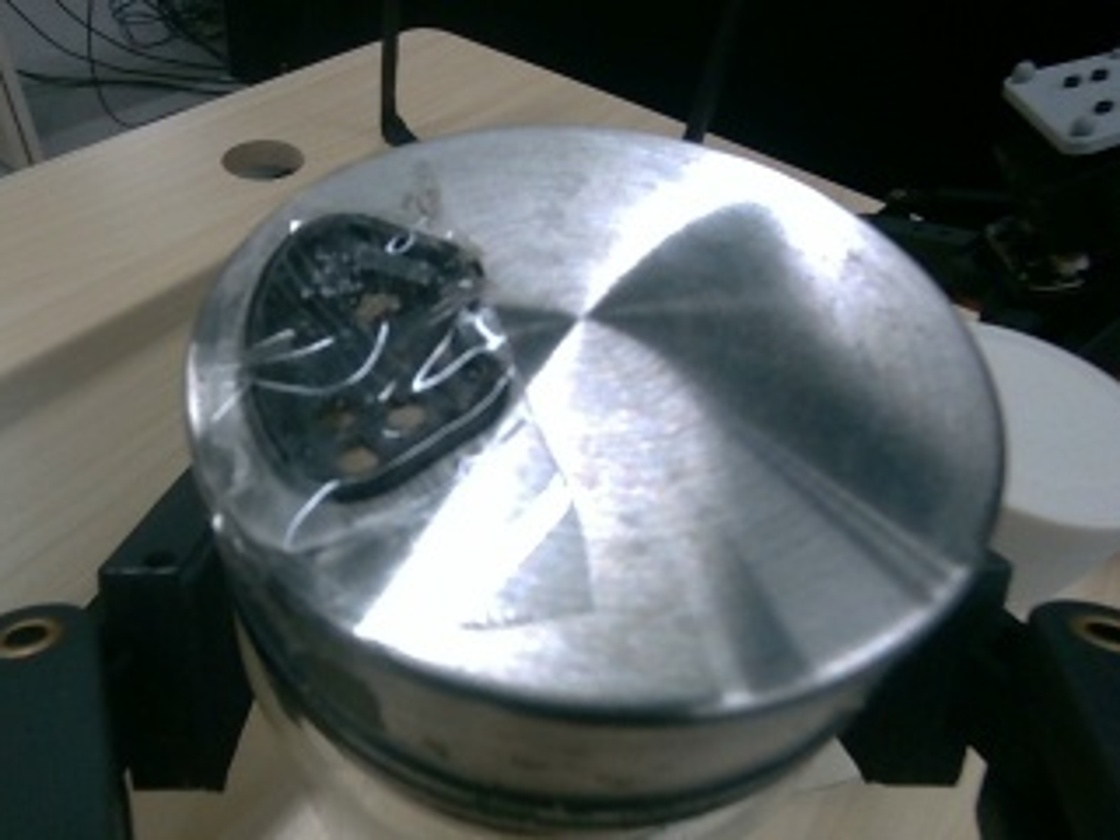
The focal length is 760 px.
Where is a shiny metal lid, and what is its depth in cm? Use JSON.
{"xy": [621, 435], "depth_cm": 6.6}
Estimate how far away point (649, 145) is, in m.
0.09
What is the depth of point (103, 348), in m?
0.35
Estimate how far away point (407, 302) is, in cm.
7.4
